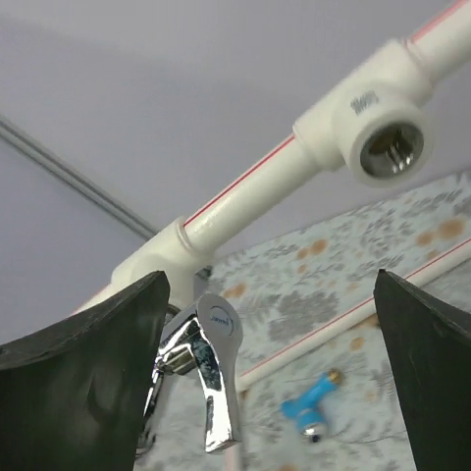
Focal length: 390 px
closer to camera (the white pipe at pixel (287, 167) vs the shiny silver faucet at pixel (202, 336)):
The shiny silver faucet
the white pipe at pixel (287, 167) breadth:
2.3 centimetres
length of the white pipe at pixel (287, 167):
8.3 centimetres
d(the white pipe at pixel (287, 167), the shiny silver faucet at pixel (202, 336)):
9.2 centimetres
